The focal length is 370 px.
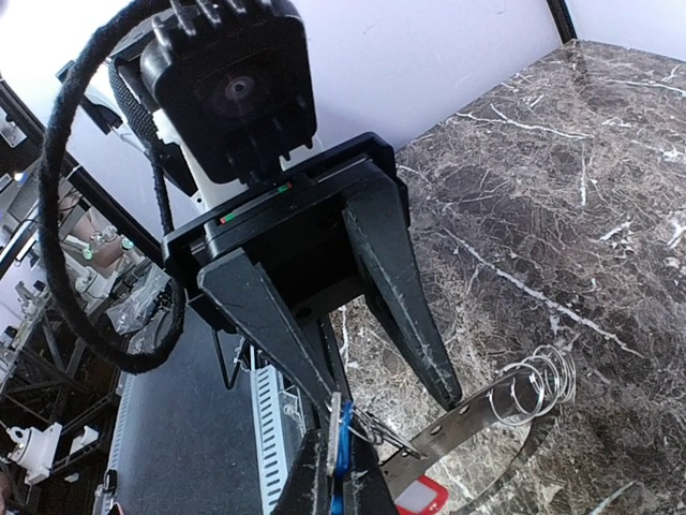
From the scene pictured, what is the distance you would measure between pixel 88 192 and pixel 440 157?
2.134 ft

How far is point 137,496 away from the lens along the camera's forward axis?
41.1 cm

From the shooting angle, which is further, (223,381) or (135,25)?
(223,381)

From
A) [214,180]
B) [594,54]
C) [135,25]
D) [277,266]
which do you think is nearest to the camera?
[135,25]

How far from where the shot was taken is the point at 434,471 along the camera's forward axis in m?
0.255

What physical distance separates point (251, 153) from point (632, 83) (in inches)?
24.25

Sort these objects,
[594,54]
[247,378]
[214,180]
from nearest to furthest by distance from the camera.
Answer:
[214,180]
[247,378]
[594,54]

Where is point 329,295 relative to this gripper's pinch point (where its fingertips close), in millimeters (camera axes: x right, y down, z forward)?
(-2, -35, 71)

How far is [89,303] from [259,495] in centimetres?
112.0

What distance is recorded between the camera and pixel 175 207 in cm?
68.6

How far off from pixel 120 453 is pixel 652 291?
0.768 metres

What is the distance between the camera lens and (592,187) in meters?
0.338

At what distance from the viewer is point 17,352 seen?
2.199m

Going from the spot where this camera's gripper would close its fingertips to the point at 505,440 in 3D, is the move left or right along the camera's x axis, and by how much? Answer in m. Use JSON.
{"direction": "right", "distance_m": 0.134}

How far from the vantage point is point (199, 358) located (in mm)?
562

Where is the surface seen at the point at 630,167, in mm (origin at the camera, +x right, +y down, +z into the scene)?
(342, -104, 317)

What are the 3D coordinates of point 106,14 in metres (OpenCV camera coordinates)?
(-0.389, -0.419, 0.451)

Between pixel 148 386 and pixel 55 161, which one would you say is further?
pixel 148 386

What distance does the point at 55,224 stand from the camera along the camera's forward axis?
7.5 cm

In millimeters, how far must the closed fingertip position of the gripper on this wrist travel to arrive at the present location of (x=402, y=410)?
244

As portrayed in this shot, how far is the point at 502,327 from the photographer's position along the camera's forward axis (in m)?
0.309

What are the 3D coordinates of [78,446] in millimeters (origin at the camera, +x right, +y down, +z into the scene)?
(-573, 424, 616)

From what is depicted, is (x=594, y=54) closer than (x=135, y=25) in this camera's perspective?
No

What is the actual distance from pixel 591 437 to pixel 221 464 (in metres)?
0.386

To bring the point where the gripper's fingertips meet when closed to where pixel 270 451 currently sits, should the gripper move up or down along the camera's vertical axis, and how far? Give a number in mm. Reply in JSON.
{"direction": "down", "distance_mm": 157}

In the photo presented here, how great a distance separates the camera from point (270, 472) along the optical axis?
0.338 meters

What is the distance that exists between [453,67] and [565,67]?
0.222 metres
